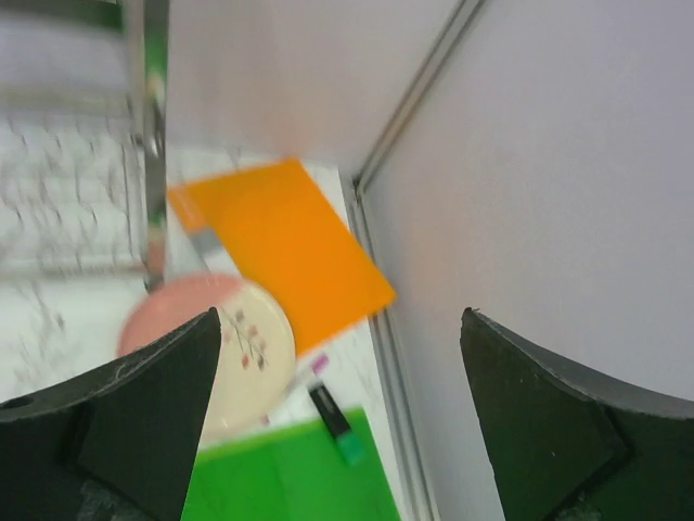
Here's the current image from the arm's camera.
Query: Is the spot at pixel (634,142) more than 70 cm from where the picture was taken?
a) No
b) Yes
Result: a
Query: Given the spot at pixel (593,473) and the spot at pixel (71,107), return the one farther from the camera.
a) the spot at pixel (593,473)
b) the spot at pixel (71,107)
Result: b
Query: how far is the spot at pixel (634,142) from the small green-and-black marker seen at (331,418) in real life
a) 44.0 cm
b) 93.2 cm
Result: a
